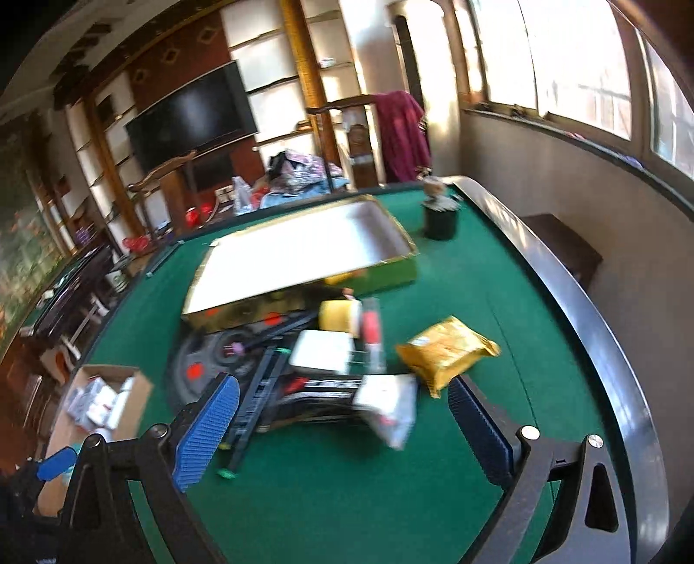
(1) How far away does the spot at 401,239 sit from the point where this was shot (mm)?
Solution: It's about 362 millimeters away.
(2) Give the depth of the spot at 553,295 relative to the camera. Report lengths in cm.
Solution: Somewhere near 25.1 centimeters.
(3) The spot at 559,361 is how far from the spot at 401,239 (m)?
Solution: Around 0.259 meters, point to point.
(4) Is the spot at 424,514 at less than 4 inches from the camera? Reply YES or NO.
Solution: NO
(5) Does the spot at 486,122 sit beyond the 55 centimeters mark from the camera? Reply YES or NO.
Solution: YES
